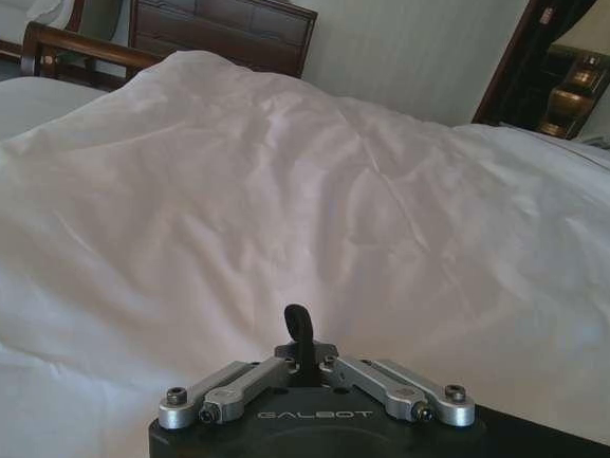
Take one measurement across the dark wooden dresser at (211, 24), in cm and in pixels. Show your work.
Physical size ≈ 113.3 cm
Opposite edges: (131, 11), (308, 40)
Size in the image = √((308 - 131)² + (40 - 11)²) = 179 px
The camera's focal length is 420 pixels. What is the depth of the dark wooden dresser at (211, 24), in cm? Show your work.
Depth = focal length · physical size / size in the image = 420 · 113.3 / 179 = 265.8 cm
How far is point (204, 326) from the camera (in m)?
0.288
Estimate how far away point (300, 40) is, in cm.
271.9
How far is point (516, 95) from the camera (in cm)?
325.3
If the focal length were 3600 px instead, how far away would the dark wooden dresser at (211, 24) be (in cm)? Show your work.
Depth = focal length · physical size / size in the image = 3600 · 113.3 / 179 = 2278.7 cm
